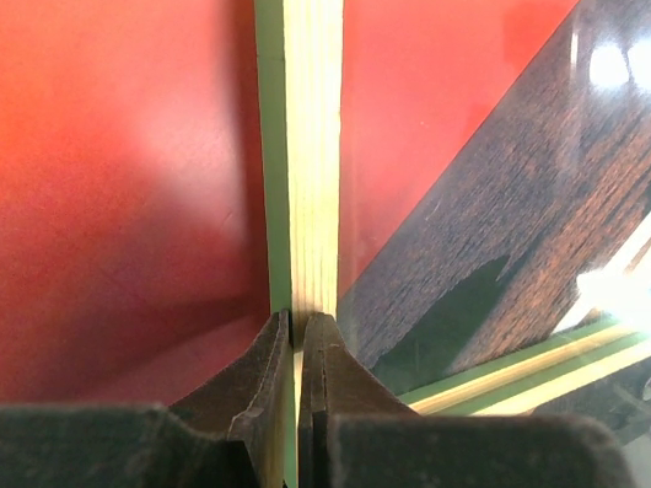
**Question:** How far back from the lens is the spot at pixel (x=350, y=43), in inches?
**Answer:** 5.5in

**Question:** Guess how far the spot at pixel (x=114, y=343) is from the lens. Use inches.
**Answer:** 5.6in

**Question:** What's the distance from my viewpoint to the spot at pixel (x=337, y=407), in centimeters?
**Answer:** 7.7cm

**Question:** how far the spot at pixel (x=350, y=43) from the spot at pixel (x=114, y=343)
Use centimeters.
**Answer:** 11.1cm

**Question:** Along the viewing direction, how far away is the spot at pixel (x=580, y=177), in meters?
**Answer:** 0.215m

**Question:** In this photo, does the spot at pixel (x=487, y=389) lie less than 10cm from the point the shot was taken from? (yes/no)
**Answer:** no

